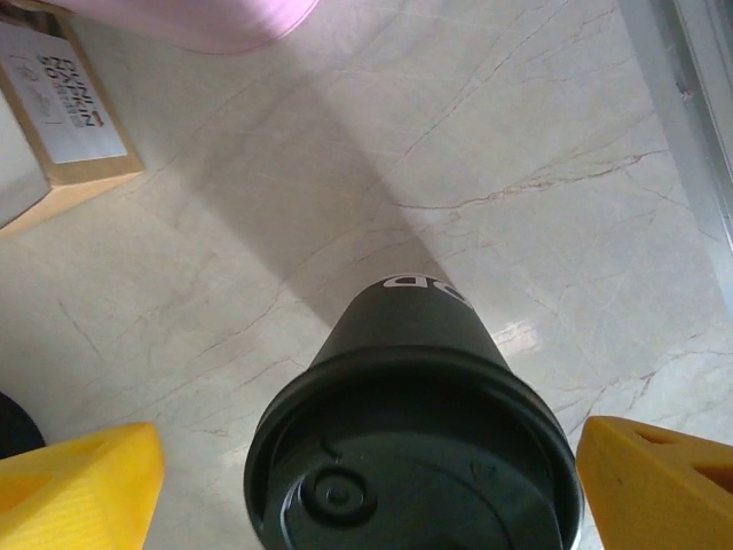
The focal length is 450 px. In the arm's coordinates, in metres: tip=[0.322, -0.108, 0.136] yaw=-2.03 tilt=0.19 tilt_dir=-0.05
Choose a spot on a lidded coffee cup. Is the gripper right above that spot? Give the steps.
Lidded coffee cup: pixel (412, 458)
Spot straight below the gripper: (369, 436)
Gap right in the picture: about 0.009 m
Gap up in the picture: about -0.005 m
Picture right, in the arm's axes = (cos(yaw), sin(yaw)) = (cos(-2.03), sin(-2.03)) = (-0.443, -0.896)
Picture up, in the arm's axes = (-sin(yaw), cos(yaw)) = (0.896, -0.443)
Move = gap right * picture right + gap up * picture up = 0.009 * (-0.443, -0.896) + (-0.005) * (0.896, -0.443) = (-0.008, -0.006) m
New position = tip + move = (0.322, -0.108) + (-0.008, -0.006) = (0.314, -0.114) m
Distance to move = sqrt((-0.008)^2 + (-0.006)^2) = 0.010 m
Lined up (within 0.02 m)? 0.010 < 0.02, so yes
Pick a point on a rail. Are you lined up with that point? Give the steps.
Rail: pixel (704, 103)
Spot straight below the gripper: (369, 436)
Gap right in the picture: about 0.135 m
Gap up in the picture: about 0.075 m
Picture right, in the arm's axes = (cos(yaw), sin(yaw)) = (cos(-2.03), sin(-2.03)) = (-0.443, -0.896)
Picture up, in the arm's axes = (-sin(yaw), cos(yaw)) = (0.896, -0.443)
Move = gap right * picture right + gap up * picture up = 0.135 * (-0.443, -0.896) + 0.075 * (0.896, -0.443) = (0.007, -0.154) m
New position = tip + move = (0.322, -0.108) + (0.007, -0.154) = (0.329, -0.262) m
Distance to move = sqrt(0.007^2 + (-0.154)^2) = 0.154 m
Lined up (within 0.02 m)? 0.154 >= 0.02, so no
